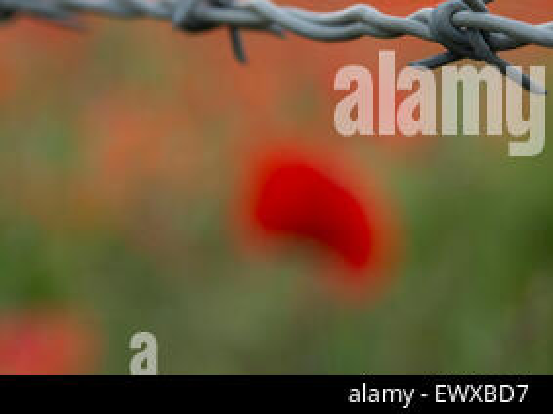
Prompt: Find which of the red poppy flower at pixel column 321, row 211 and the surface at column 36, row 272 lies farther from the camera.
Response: The surface at column 36, row 272.

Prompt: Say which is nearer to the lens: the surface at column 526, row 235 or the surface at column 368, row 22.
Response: The surface at column 368, row 22.

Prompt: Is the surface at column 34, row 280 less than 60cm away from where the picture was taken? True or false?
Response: False.

